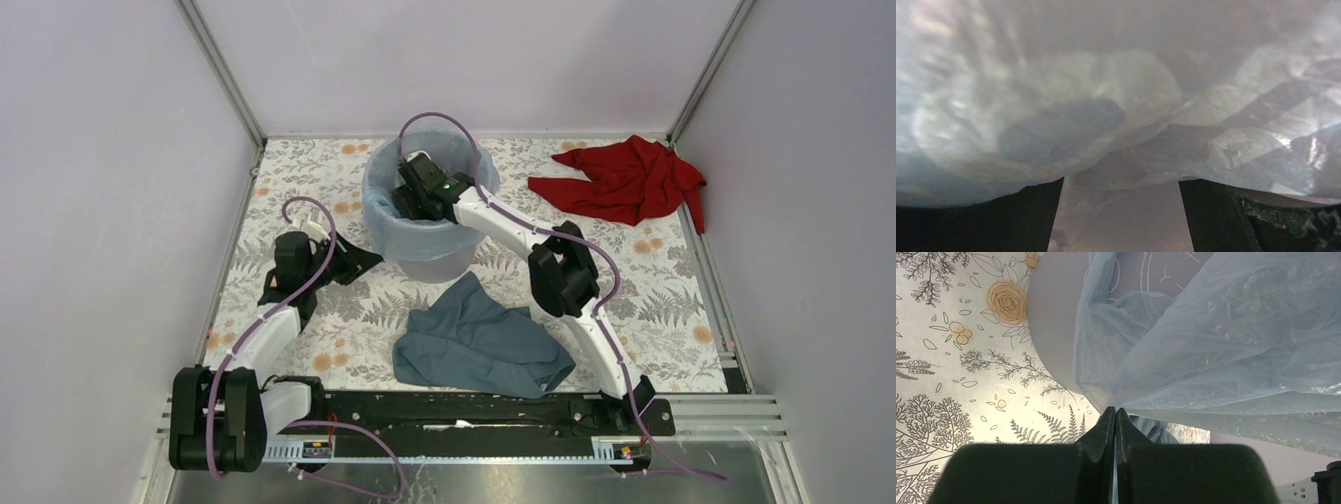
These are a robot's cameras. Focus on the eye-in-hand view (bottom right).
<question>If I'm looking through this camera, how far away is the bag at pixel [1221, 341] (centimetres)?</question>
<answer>13.3 centimetres</answer>
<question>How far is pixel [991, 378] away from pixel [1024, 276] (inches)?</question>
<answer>4.1 inches</answer>
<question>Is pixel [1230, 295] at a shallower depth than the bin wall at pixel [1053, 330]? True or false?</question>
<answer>true</answer>
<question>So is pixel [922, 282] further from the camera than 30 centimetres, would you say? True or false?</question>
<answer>false</answer>
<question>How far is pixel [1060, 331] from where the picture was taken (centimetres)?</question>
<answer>20.7 centimetres</answer>
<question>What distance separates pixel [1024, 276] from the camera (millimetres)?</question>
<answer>219 millimetres</answer>
